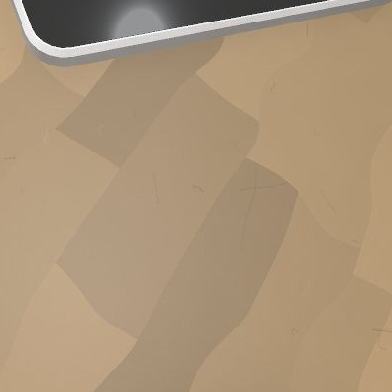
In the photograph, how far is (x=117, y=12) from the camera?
138mm

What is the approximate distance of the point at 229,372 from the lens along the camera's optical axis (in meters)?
0.12

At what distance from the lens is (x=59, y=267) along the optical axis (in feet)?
0.39

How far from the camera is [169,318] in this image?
0.404ft

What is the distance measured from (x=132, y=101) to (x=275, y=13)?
58mm

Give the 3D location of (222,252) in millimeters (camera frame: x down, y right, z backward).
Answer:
(16, 7, -133)

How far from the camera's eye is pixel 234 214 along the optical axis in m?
0.14

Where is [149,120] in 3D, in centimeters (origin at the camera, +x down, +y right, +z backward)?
(-2.2, -1.4, -13.9)

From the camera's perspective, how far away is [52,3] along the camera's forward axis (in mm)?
134

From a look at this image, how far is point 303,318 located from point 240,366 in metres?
0.02

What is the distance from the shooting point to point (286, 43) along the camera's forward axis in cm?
16.2

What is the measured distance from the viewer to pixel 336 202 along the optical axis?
0.15 metres

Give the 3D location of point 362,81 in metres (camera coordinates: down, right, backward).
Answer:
(-0.041, 0.060, -0.166)

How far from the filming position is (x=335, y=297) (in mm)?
137
